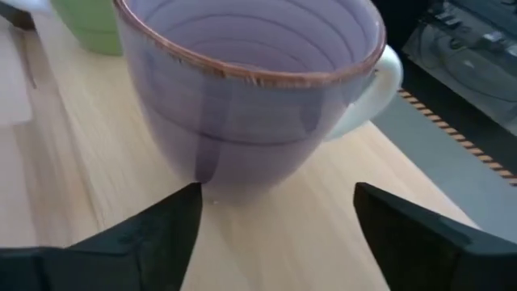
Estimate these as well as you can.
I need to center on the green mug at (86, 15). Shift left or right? left
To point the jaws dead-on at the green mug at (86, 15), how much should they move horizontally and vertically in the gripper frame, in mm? left: 125 / up: 77
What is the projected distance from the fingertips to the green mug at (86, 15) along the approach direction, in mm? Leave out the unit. 99
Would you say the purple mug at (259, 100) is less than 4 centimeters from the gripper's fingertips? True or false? False.
